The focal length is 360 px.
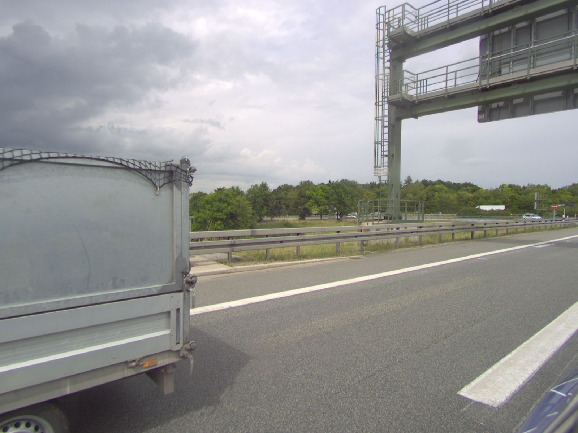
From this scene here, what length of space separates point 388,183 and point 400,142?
2.05m

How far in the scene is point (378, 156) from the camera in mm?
17218

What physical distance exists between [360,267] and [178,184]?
7.86m

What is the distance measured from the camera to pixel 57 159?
184cm

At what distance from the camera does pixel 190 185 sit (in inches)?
93.9

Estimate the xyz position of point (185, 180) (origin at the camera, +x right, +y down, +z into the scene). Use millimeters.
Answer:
(-690, -233, 2372)

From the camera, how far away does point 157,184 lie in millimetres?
2238

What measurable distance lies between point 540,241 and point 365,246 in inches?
354

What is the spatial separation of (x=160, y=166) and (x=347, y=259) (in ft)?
30.9

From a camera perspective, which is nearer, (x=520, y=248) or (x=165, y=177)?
(x=165, y=177)

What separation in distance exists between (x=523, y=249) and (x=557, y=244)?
348 centimetres

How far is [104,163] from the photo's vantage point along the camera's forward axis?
2.01 meters

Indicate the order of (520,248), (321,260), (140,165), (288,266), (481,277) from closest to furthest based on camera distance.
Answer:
(140,165), (481,277), (288,266), (321,260), (520,248)

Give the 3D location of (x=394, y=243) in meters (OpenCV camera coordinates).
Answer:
(4.79, 1.18, 16.57)

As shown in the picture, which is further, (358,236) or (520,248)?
(520,248)

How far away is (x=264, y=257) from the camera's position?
10.6 metres

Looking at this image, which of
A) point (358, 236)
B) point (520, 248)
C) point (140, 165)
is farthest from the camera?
point (520, 248)

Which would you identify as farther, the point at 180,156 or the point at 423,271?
the point at 423,271

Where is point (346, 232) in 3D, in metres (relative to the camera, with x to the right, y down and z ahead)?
(2.03, 0.54, 12.71)

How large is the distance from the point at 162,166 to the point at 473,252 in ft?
43.6

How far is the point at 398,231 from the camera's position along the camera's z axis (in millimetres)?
14932

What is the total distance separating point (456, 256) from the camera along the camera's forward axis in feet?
39.4

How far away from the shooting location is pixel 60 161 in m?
1.86
